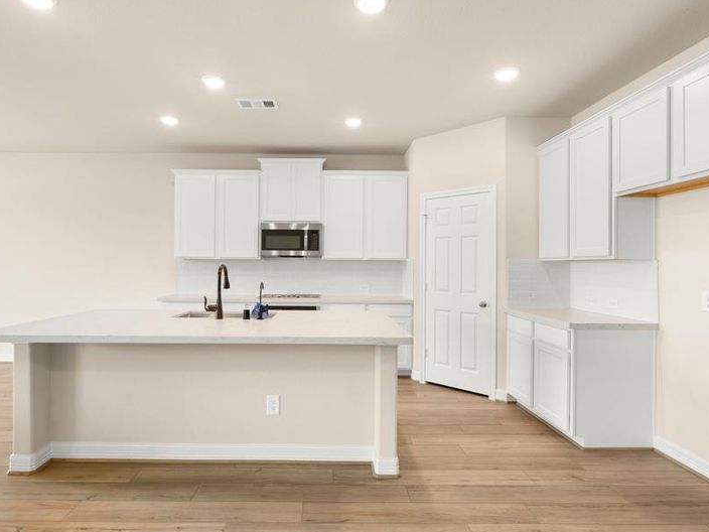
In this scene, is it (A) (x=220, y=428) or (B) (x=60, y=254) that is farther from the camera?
(B) (x=60, y=254)

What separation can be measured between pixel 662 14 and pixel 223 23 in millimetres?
2496

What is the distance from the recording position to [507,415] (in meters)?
3.98

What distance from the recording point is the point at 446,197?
15.9ft

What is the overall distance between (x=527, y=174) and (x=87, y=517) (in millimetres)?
4272

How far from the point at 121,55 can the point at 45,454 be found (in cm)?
267

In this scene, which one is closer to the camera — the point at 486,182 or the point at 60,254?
the point at 486,182

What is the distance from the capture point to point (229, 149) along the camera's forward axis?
216 inches

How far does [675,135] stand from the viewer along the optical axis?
108 inches

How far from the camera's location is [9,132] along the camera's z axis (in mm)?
4723

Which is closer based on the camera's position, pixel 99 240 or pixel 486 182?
pixel 486 182

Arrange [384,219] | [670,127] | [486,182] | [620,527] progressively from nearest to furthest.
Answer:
[620,527]
[670,127]
[486,182]
[384,219]

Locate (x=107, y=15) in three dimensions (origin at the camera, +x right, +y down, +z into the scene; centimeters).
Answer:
(-141, -142, 248)

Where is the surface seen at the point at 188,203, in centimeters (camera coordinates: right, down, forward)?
(-198, -75, 526)

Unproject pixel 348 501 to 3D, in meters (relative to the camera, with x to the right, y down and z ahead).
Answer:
(-0.03, 1.27, 2.45)

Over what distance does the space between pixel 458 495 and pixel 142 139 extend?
4.73 m

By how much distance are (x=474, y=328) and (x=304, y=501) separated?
105 inches

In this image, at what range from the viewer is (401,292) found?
5753mm

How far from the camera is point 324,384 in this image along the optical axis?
2907 mm

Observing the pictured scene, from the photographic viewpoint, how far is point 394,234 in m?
5.37

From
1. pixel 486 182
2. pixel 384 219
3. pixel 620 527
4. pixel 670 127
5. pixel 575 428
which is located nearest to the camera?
pixel 620 527

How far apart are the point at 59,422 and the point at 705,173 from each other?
4.11 m

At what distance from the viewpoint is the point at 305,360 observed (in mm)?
2900
